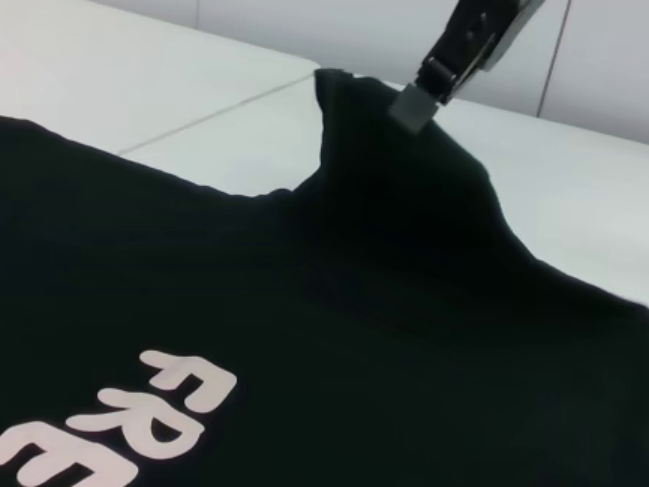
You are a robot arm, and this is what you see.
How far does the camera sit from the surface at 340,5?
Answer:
about 91.5 centimetres
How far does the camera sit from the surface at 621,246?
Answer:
about 60.5 centimetres
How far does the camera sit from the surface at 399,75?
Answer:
about 91.6 centimetres
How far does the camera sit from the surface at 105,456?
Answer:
about 33.0 centimetres
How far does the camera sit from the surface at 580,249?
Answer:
about 59.0 centimetres
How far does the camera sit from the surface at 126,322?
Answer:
about 41.5 centimetres
